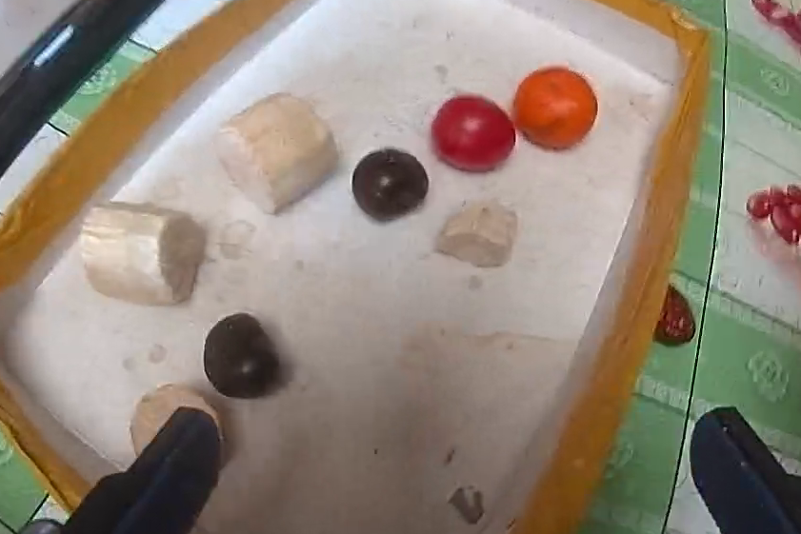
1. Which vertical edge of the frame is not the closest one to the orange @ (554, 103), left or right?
Left
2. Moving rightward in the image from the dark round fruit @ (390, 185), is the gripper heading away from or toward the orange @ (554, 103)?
Toward
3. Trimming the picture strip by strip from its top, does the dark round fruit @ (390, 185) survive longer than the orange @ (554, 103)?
Yes
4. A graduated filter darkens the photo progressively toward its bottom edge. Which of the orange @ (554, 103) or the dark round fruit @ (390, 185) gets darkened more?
The dark round fruit
